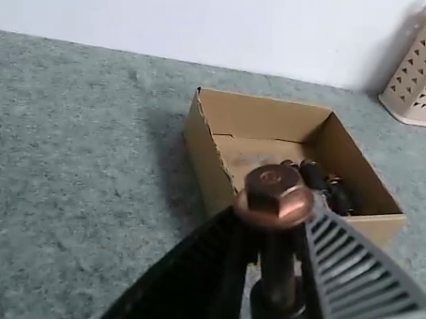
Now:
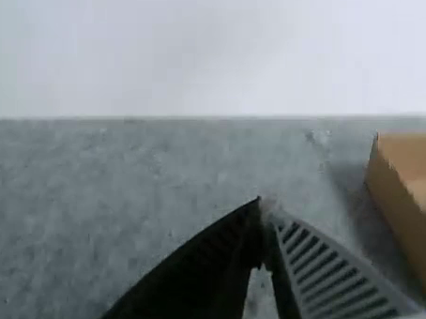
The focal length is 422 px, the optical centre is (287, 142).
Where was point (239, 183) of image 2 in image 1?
[38, 118]
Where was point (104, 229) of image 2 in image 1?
out of view
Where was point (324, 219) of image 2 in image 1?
[131, 166]
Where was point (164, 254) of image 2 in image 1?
out of view
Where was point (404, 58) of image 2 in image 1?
[244, 14]
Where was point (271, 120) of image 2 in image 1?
[91, 50]
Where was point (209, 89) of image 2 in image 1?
[15, 0]
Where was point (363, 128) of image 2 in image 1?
[193, 76]
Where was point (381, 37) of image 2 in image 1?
out of view
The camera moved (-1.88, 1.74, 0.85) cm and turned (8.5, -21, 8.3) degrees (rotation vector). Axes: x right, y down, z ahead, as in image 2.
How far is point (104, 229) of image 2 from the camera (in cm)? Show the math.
Same point in image 1: out of view, so can't triangulate
Depth ≈ 30.6 cm
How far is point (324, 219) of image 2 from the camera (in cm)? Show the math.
Same point in image 1: (131, 166)
Lens distortion: small
Without the rotation = (131, 166) rotated by (-8.5, 21, -8.3) degrees = (300, 237)
Shift in x = 300 - 324 = -24 px
Pixels from centre = 300 - 287 = 13 px
Depth = (focal length × move right - pixels from centre × move ahead) / shift = (422 × (-1.88) - 13 × 0.85) / (-24) = (-793.36 - 11.05) / (-24) = -804.41 / (-24) = 33.5 cm
